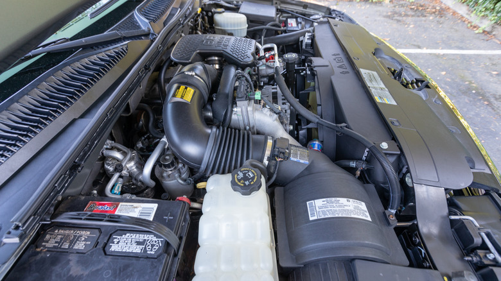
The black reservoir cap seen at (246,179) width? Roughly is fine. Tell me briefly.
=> Best guess: 76 mm.
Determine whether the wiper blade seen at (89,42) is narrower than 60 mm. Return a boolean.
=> true
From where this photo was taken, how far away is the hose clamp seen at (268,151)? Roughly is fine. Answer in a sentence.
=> It's 882 mm away.
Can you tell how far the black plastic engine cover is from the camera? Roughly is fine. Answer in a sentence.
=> That's 1220 mm.
